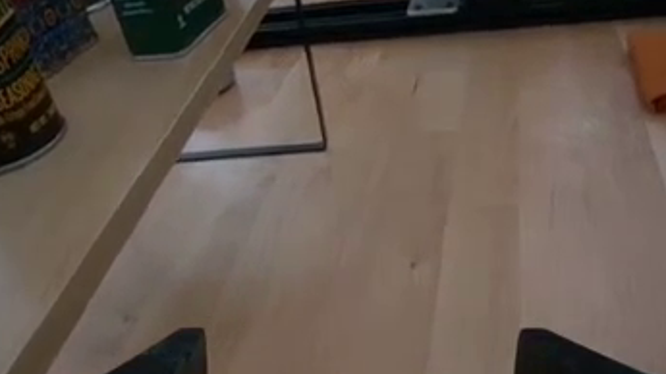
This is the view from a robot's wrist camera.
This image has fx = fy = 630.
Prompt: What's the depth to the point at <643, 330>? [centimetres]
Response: 31.2

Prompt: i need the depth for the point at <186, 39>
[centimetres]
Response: 30.6

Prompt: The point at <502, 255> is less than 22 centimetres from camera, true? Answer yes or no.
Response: No

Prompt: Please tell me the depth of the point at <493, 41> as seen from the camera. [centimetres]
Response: 63.3

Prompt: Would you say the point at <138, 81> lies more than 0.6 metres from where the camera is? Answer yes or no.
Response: No

